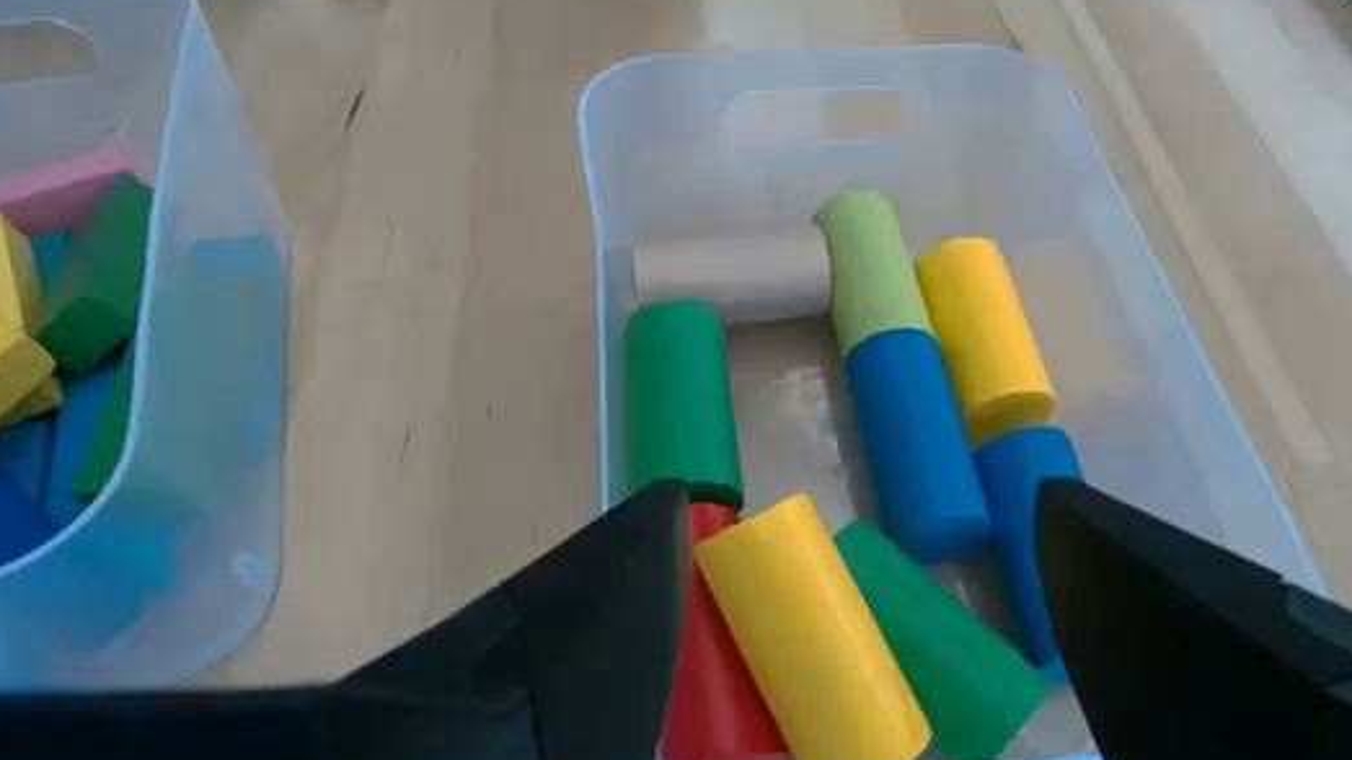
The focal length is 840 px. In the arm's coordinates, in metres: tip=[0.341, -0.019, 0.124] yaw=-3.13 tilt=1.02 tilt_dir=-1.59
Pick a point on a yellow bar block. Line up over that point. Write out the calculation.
Yellow bar block: pixel (807, 634)
Going straight down, the gripper lands at: (810, 734)
Offset right in the picture ≈ -0.002 m
Offset up in the picture ≈ 0.017 m
Picture right, in the arm's axes = (cos(yaw), sin(yaw)) = (cos(-3.13), sin(-3.13)) = (-1.000, -0.012)
Picture up, in the arm's axes = (-sin(yaw), cos(yaw)) = (0.012, -1.000)
Move = offset right × picture right + offset up × picture up = -0.002 × (-1.000, -0.012) + 0.017 × (0.012, -1.000) = (0.002, -0.017) m
Target = tip + move = (0.341, -0.019) + (0.002, -0.017) = (0.343, -0.036) m
Length of the move = √(0.002² + (-0.017)²) = 0.017 m
Already lined up (within 0.02 m)? 0.017 < 0.02, so yes
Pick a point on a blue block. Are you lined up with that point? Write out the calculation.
Blue block: pixel (926, 489)
Going straight down, the gripper lands at: (810, 734)
Offset right in the picture ≈ 0.032 m
Offset up in the picture ≈ 0.065 m
Picture right, in the arm's axes = (cos(yaw), sin(yaw)) = (cos(-3.13), sin(-3.13)) = (-1.000, -0.012)
Picture up, in the arm's axes = (-sin(yaw), cos(yaw)) = (0.012, -1.000)
Move = offset right × picture right + offset up × picture up = 0.032 × (-1.000, -0.012) + 0.065 × (0.012, -1.000) = (-0.031, -0.065) m
Target = tip + move = (0.341, -0.019) + (-0.031, -0.065) = (0.310, -0.084) m
Length of the move = √((-0.031)² + (-0.065)²) = 0.072 m
Lined up (within 0.02 m)? 0.072 ≥ 0.02, so no
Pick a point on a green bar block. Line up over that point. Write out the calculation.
Green bar block: pixel (681, 407)
Going straight down, the gripper lands at: (810, 734)
Offset right in the picture ≈ -0.034 m
Offset up in the picture ≈ 0.086 m
Picture right, in the arm's axes = (cos(yaw), sin(yaw)) = (cos(-3.13), sin(-3.13)) = (-1.000, -0.012)
Picture up, in the arm's axes = (-sin(yaw), cos(yaw)) = (0.012, -1.000)
Move = offset right × picture right + offset up × picture up = -0.034 × (-1.000, -0.012) + 0.086 × (0.012, -1.000) = (0.035, -0.086) m
Target = tip + move = (0.341, -0.019) + (0.035, -0.086) = (0.376, -0.105) m
Length of the move = √(0.035² + (-0.086)²) = 0.093 m
Already lined up (within 0.02 m)? 0.093 ≥ 0.02, so no
